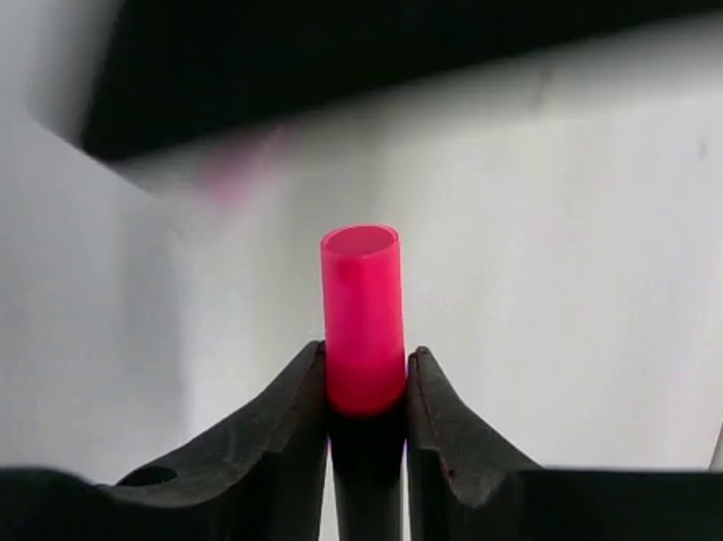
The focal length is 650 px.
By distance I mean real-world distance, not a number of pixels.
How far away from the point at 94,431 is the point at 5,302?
0.073 meters

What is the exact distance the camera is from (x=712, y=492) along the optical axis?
0.033 meters

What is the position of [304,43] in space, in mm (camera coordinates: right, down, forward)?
(-6, -23, 67)

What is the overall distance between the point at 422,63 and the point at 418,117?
0.882 ft

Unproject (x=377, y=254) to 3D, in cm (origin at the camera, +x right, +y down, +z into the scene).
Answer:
(0.3, -0.3, 11.5)

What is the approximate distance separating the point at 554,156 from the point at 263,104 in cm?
33.9

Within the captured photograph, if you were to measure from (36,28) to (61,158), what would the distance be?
4.7 centimetres

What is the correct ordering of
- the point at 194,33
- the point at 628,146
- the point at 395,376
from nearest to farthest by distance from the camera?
the point at 194,33
the point at 395,376
the point at 628,146

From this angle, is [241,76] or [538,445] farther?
[538,445]

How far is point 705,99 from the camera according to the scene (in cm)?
43.2

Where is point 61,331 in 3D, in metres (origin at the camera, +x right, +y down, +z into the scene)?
(-0.127, 0.026, 0.277)

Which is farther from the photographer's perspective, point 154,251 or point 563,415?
point 563,415

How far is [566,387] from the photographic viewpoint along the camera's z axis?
0.461m

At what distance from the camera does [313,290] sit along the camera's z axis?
0.331 metres

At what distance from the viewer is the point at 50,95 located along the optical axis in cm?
24.7

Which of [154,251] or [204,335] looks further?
[204,335]

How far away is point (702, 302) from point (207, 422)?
1.332 ft

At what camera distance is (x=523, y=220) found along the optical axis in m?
0.386

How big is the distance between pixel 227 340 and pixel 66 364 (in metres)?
0.071

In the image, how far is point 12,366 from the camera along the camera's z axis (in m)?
0.272

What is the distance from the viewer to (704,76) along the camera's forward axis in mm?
424

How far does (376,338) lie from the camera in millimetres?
119

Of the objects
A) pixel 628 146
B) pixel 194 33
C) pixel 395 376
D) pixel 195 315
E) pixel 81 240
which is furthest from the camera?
pixel 628 146
